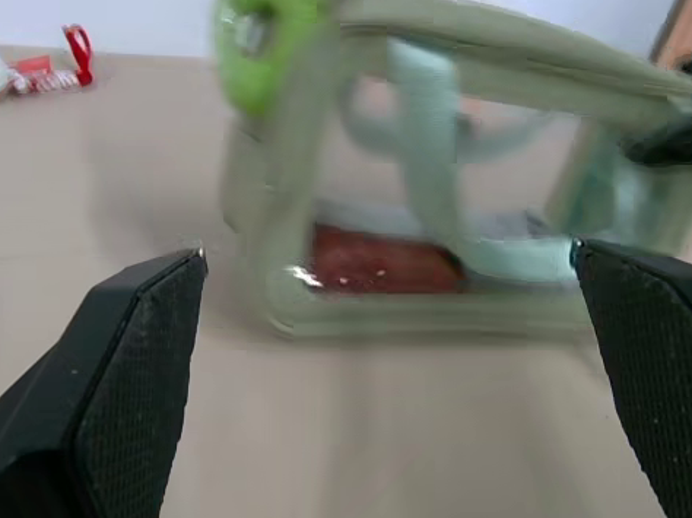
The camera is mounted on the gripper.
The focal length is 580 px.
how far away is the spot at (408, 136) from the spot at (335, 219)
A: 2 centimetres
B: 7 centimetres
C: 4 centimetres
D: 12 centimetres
B
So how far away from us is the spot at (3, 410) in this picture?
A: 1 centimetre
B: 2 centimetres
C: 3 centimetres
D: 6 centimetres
D
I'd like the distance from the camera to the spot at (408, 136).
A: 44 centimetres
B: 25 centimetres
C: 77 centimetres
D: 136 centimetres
B
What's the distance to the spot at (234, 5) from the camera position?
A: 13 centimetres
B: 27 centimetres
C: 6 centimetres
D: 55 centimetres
B
